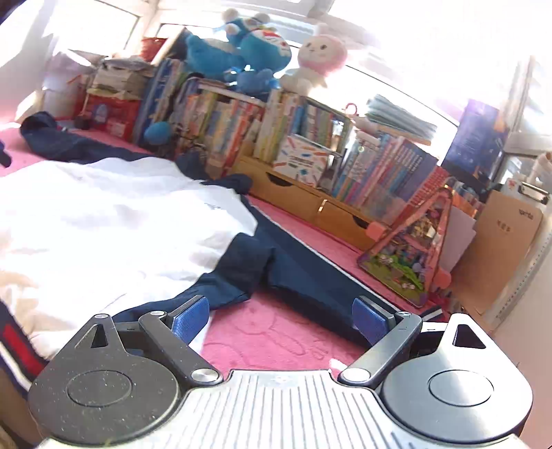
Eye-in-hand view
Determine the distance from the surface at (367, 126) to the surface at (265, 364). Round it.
About 24 in
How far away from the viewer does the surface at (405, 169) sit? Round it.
About 24 in
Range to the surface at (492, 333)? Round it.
About 14 in
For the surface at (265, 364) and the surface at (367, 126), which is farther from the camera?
The surface at (367, 126)
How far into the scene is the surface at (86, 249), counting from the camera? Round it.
About 8 in
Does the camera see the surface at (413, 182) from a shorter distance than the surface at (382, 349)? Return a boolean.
False
